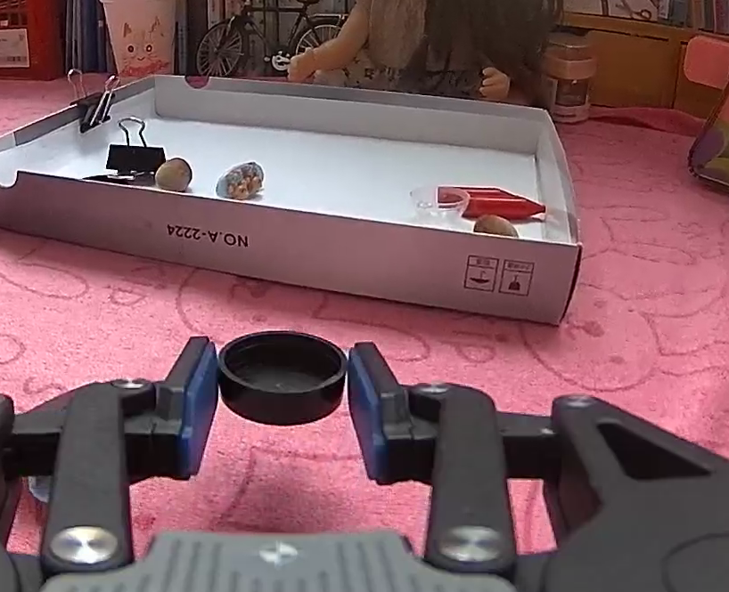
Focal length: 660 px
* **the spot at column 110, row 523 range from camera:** 2.4 inches
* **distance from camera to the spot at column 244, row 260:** 10.9 inches
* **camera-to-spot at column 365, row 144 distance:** 17.9 inches
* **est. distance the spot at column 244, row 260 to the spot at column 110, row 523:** 8.7 inches
